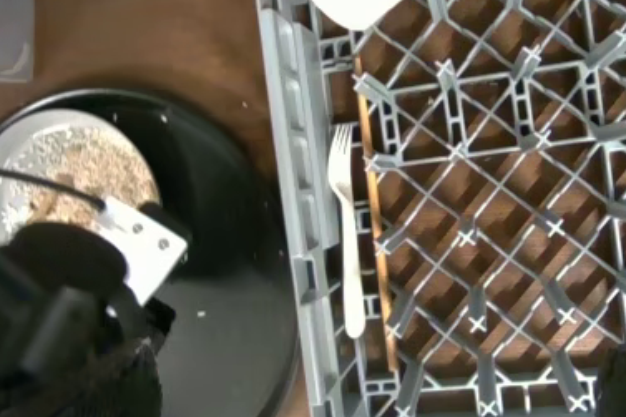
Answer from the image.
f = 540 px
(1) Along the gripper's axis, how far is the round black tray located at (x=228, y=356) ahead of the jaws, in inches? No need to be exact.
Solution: approximately 11 in
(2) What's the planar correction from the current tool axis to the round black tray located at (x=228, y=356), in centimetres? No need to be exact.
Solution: 13 cm left, 26 cm down
